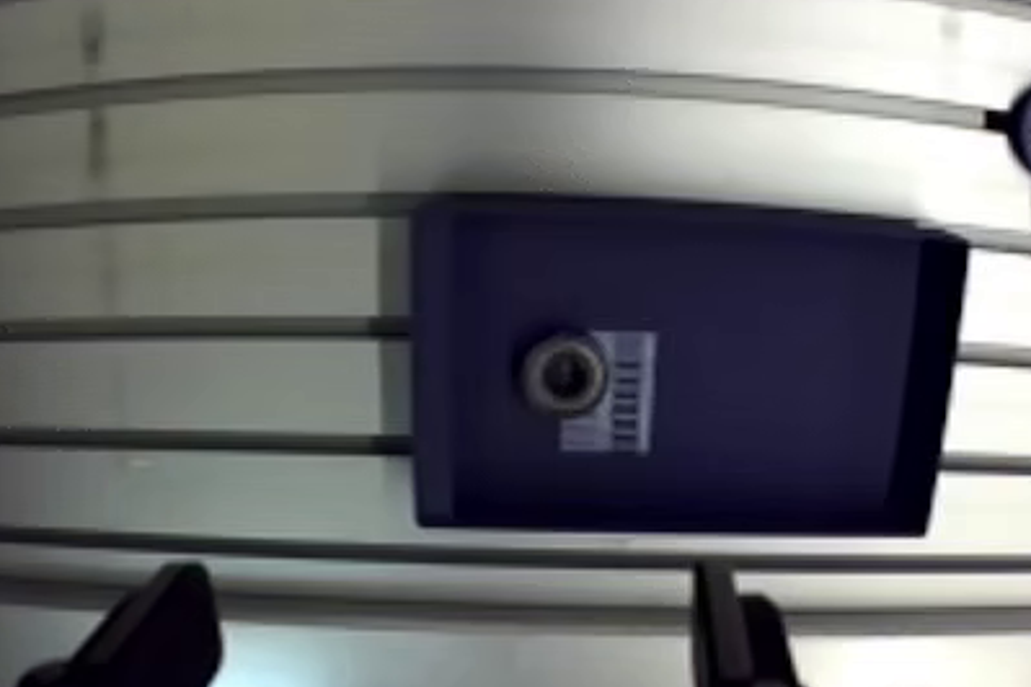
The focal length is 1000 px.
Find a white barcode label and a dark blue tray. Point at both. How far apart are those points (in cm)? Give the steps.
White barcode label: at (608, 432), depth ≈ 40.1 cm
Dark blue tray: at (776, 313), depth ≈ 38.7 cm
Gap across the image ≈ 8.1 cm
Depth gap = 40.1 − 38.7 = 1.4 cm
Total distance = √(gap across the image² + depth gap²) = √(8.1² + 1.4²) = 8.2 cm
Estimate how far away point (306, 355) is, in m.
0.39
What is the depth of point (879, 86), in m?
0.36
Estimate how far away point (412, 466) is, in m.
0.41
